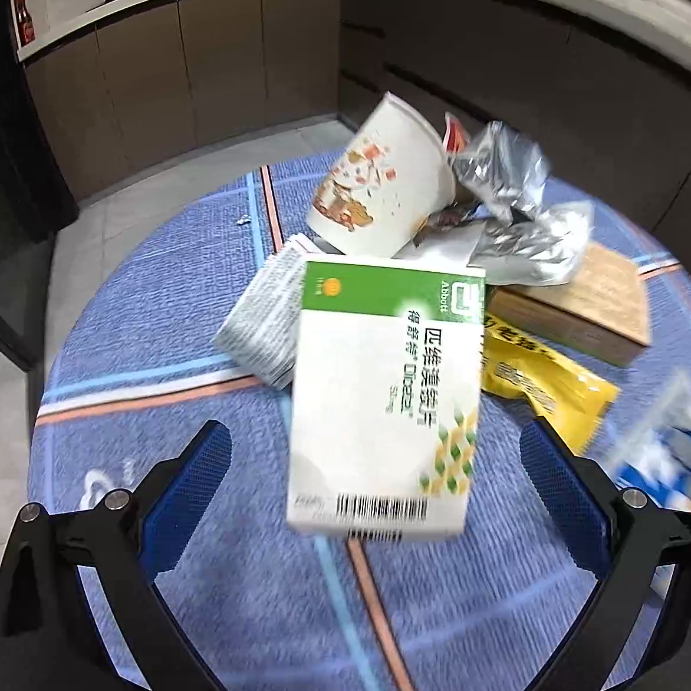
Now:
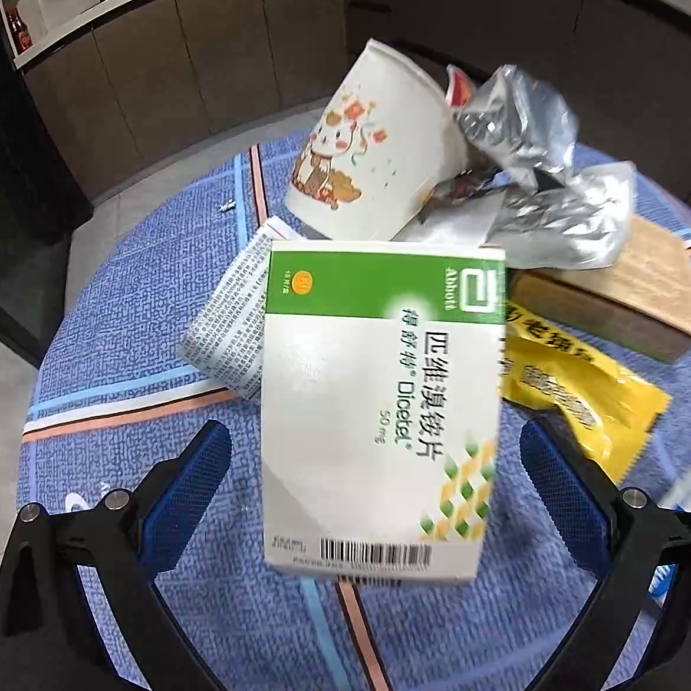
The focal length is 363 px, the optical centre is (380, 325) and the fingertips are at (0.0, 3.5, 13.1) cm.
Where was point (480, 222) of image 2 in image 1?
[464, 247]
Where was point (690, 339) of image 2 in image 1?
[637, 346]
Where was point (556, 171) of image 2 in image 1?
[528, 208]
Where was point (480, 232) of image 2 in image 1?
[464, 255]
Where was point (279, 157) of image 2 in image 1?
[288, 179]
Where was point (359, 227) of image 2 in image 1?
[369, 246]
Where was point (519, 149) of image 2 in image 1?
[500, 190]
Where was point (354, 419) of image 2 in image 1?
[369, 394]
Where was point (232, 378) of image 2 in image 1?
[261, 364]
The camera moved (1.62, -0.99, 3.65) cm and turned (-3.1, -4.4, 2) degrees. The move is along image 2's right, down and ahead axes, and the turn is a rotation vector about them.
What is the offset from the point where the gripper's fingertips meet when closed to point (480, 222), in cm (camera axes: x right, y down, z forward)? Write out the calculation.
In image 1: (464, 247)
Lens distortion: too large to triangulate
Depth ≈ 16.6 cm
Right of the camera ≈ 4.9 cm
Down from the camera ≈ -5.0 cm
From the fingertips = (right, down, depth) − fingertips = (4.9, -5.0, 16.6) − (0.0, 3.5, 13.1) = (4.9, -8.5, 3.5) cm
Between the fingers? no
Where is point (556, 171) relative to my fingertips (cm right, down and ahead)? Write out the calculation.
In image 1: (528, 208)
Lens distortion: too large to triangulate
Depth ≈ 13.7 cm
Right of the camera ≈ 7.8 cm
Down from the camera ≈ -6.9 cm
From the fingertips = (right, down, depth) − fingertips = (7.8, -6.9, 13.7) − (0.0, 3.5, 13.1) = (7.8, -10.4, 0.6) cm
Between the fingers? no
